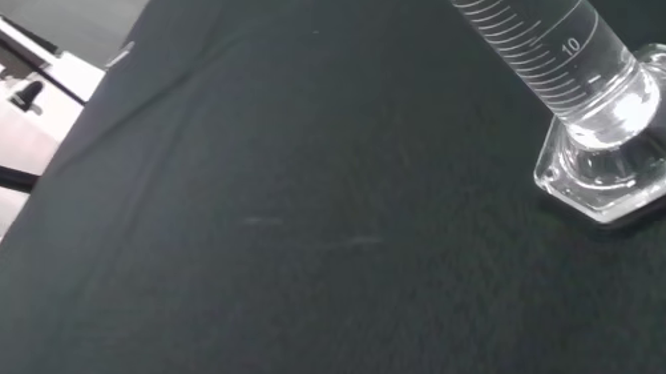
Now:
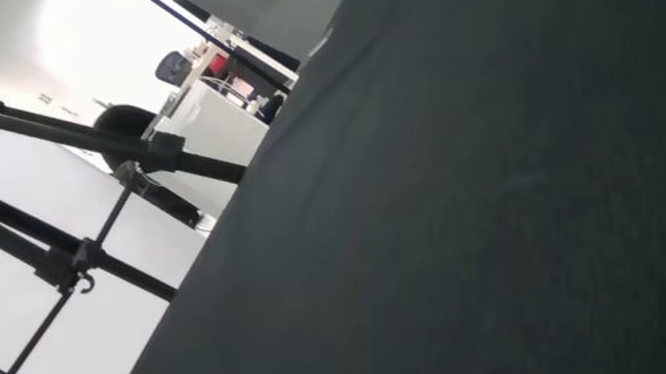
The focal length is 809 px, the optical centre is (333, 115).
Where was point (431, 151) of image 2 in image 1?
[269, 200]
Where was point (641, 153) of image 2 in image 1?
[461, 236]
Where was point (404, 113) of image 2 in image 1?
[235, 157]
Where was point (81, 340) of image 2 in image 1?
out of view
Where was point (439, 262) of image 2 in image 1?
[287, 306]
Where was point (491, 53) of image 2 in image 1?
[322, 118]
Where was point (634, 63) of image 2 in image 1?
[452, 158]
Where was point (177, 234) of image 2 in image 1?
out of view
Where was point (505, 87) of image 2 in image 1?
[339, 153]
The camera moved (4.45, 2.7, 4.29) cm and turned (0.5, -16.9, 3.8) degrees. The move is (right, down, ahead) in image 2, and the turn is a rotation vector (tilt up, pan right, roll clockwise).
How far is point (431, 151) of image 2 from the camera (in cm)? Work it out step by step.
Same point in image 1: (269, 200)
Lens distortion: small
With the camera's turn undone = (269, 200) rotated by (-0.5, 16.9, -3.8) degrees = (517, 205)
Shift in x = 517 - 431 = 86 px
Pixels from centre = 517 - 333 = 184 px
Depth = (focal length * move right - pixels from centre * move ahead) / shift = (809 * 4.45 - 184 * 4.29) / 86 = (3600.05 - 789.36) / 86 = 2810.69 / 86 = 32.7 cm
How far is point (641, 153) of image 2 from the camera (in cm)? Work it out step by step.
Same point in image 1: (461, 236)
Lens distortion: small
With the camera's turn undone = (461, 236) rotated by (-0.5, 16.9, -3.8) degrees = (735, 238)
Shift in x = 735 - 641 = 94 px
Pixels from centre = 735 - 333 = 402 px
Depth = (focal length * move right - pixels from centre * move ahead) / shift = (809 * 4.45 - 402 * 4.29) / 94 = (3600.05 - 1724.58) / 94 = 1875.47 / 94 = 20.0 cm
